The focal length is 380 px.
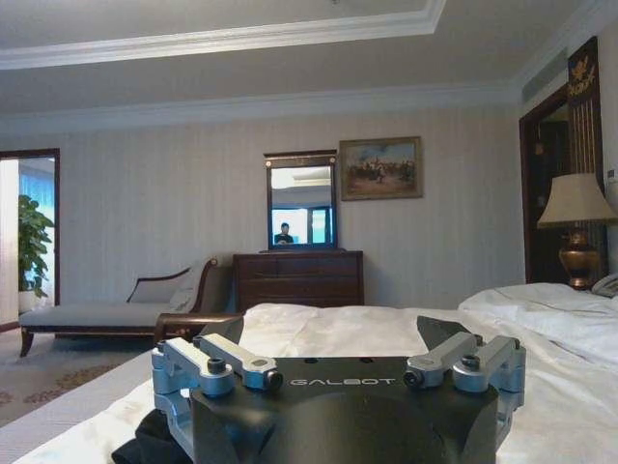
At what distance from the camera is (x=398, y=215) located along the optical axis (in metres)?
3.718

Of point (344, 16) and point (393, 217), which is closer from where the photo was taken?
point (344, 16)

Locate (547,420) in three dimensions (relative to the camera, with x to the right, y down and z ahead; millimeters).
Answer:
(391, 304, 621)

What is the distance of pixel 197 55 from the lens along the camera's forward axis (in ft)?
9.881

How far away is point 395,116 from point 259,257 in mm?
1924

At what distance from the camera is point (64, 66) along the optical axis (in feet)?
10.143

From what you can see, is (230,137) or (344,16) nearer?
(344,16)

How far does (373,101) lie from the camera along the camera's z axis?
377.7 cm

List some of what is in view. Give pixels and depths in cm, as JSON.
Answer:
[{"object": "clothes", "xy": [146, 446], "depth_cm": 43.6}]

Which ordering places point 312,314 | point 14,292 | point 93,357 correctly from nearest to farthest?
point 312,314, point 93,357, point 14,292

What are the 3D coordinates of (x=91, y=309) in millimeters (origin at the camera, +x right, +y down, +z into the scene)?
(-1937, 650, 3351)

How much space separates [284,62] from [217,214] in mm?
1607

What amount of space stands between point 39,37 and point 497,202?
410.7cm

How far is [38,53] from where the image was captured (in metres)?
3.057

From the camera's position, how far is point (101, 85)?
348.0cm

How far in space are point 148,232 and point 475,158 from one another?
3.384 metres

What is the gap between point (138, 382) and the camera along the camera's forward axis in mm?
1309

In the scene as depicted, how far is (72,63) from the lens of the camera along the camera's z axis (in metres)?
3.051
